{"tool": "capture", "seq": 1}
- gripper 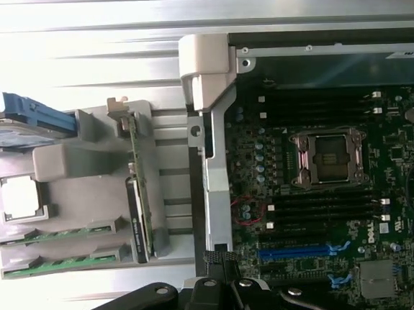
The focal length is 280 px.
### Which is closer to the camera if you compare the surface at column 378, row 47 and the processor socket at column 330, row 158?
The surface at column 378, row 47

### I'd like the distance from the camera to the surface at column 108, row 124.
372 mm

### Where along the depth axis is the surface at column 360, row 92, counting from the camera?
366 mm

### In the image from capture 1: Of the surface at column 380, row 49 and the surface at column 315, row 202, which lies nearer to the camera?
The surface at column 380, row 49

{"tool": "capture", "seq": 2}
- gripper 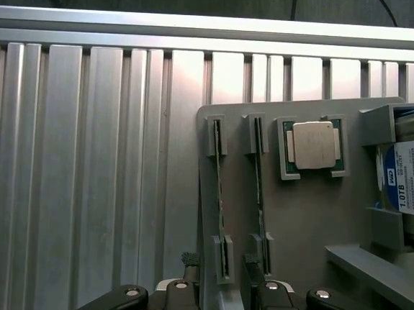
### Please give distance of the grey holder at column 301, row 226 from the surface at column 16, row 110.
293 mm

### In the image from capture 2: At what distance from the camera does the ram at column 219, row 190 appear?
246 mm

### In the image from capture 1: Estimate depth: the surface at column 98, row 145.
370 mm

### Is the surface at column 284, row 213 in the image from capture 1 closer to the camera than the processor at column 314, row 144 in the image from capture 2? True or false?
False

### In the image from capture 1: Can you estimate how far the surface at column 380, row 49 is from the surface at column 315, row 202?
202 mm

